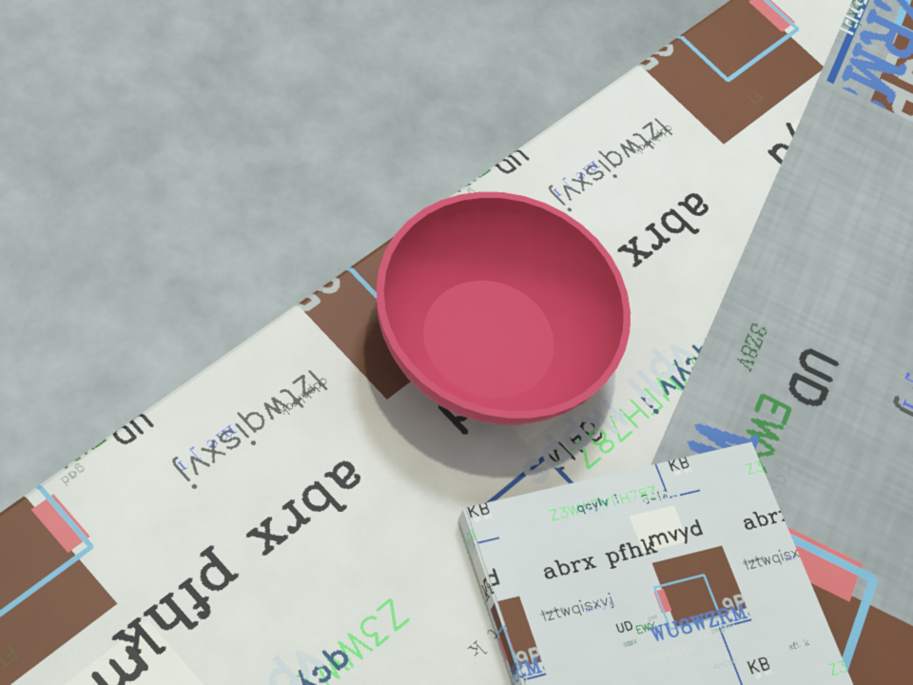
Q1. In the actual world, the bowl at (502, 307) is how far from point (67, 316)?
(a) 103 cm
(b) 52 cm
A1. (a)

Q2. the depth at the bowl at (502, 307)?
(a) 44 cm
(b) 73 cm
(c) 124 cm
(d) 26 cm
A2. (b)

Q3. Tell me the distance between point (201, 554) and point (728, 516).
(a) 11 cm
(b) 21 cm
A3. (b)

Q4. Roughly how far is point (759, 589) from point (226, 286) in the actual scene?
(a) 111 cm
(b) 53 cm
(c) 25 cm
A4. (a)

Q5. camera distance: point (226, 286) less than point (759, 589)?
(a) No
(b) Yes
A5. (a)

Q6. I want the one farther from the camera, point (738, 541) or point (67, 316).
(a) point (67, 316)
(b) point (738, 541)
A6. (a)

